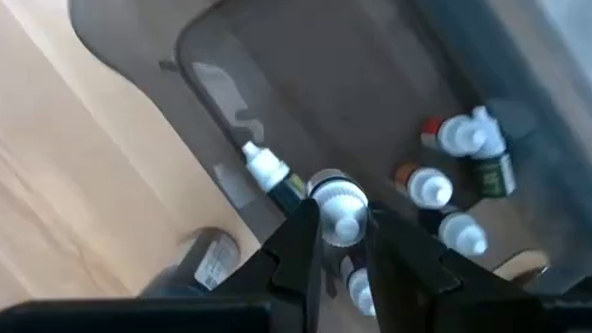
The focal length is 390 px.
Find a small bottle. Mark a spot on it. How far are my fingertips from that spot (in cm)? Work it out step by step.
Where the fingertips would meet: at (345, 215), depth ≈ 10.9 cm
Small bottle: at (426, 183), depth ≈ 17.7 cm
Forward = object depth − fingertip depth = 17.7 − 10.9 = 6.8 cm
Right of the fingertips ≈ 4.3 cm
Down from the fingertips ≈ -0.3 cm
Straight-line distance = √(forward² + right² + down²) = √(6.8² + 4.3² + (-0.3)²) = 8.1 cm
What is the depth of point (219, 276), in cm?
17.2
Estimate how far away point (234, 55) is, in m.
0.209
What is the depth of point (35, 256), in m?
0.212
